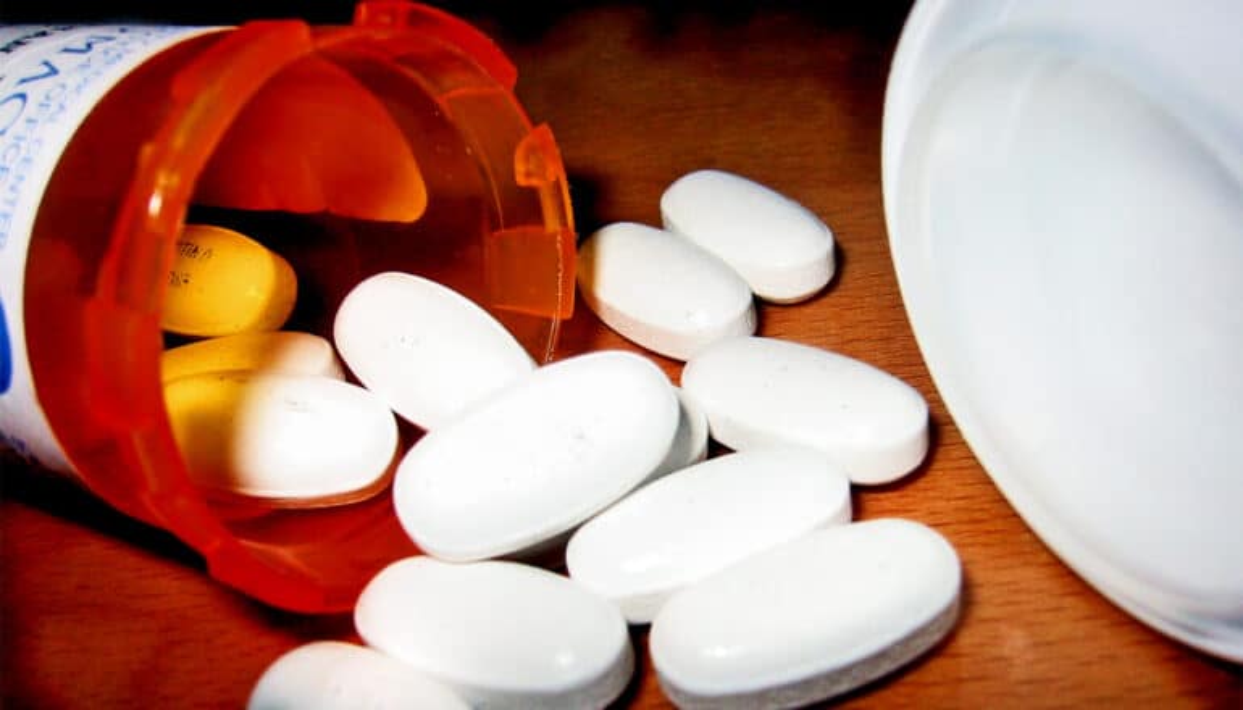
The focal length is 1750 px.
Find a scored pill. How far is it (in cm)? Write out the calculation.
Pixel: (704, 523)
Edges: (572, 575), (840, 471)
Size in the image = √((840 - 572)² + (575 - 471)²) = 287 px
Physical size ≈ 1.8 cm
Distance = focal length × physical size / size in the image = 1750 × 1.8 / 287 = 11.0 cm
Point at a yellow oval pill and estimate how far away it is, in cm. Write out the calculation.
Pixel: (254, 355)
Edges: (160, 357), (336, 354)
Size in the image = √((336 - 160)² + (357 - 354)²) = 176 px
Physical size ≈ 1.3 cm
Distance = focal length × physical size / size in the image = 1750 × 1.3 / 176 = 12.9 cm
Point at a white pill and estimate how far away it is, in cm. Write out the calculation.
Pixel: (538, 455)
Edges: (402, 526), (670, 388)
Size in the image = √((670 - 402)² + (526 - 388)²) = 301 px
Physical size ≈ 1.9 cm
Distance = focal length × physical size / size in the image = 1750 × 1.9 / 301 = 11.0 cm
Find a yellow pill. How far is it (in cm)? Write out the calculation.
Pixel: (281, 436)
Edges: (168, 420), (396, 454)
Size in the image = √((396 - 168)² + (454 - 420)²) = 231 px
Physical size ≈ 1.5 cm
Distance = focal length × physical size / size in the image = 1750 × 1.5 / 231 = 11.4 cm
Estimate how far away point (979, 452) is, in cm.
11.7
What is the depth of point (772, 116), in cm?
15.8
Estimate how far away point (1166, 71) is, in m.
0.095
